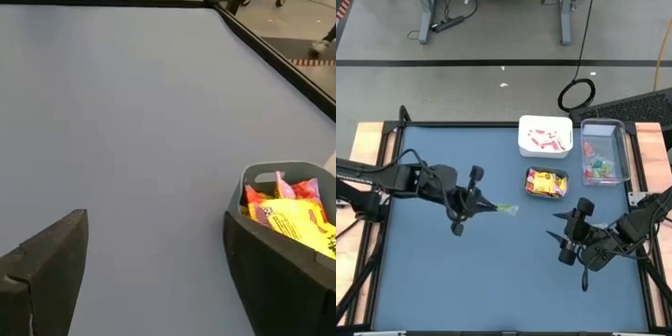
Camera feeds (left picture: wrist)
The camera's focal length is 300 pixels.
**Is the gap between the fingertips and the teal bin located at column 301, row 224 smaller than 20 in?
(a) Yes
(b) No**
a

